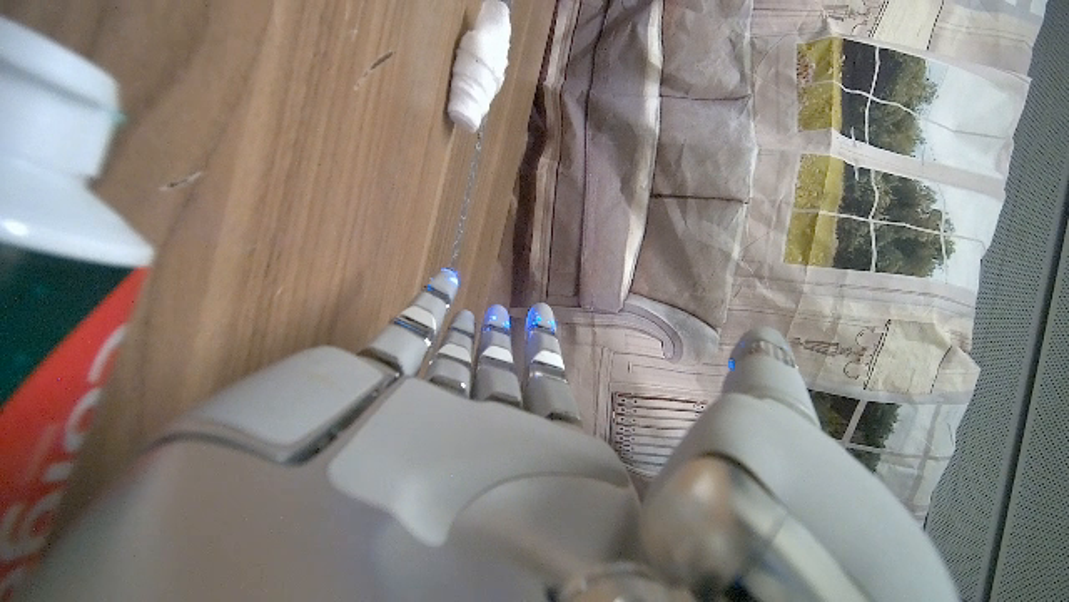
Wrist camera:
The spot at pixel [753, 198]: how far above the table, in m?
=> 0.368m
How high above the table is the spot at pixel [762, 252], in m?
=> 0.402m
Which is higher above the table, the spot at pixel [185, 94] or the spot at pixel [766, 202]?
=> The spot at pixel [766, 202]
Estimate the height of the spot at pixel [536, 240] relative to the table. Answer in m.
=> 0.058m
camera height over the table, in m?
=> 0.106m
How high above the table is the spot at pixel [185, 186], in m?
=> 0.000m
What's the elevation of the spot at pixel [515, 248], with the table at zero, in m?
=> 0.026m
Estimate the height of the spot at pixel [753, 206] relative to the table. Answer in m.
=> 0.372m
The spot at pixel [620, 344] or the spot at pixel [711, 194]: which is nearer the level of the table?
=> The spot at pixel [620, 344]
